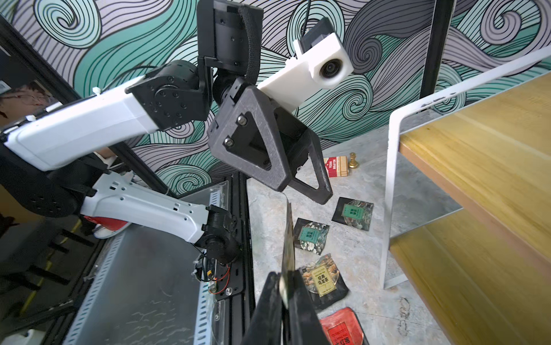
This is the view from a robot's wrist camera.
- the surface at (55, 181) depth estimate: 0.277 m
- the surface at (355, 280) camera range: 0.398 m
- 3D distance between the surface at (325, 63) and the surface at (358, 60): 0.514 m
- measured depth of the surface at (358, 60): 0.588 m
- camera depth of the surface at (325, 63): 0.169 m
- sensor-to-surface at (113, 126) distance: 0.223 m
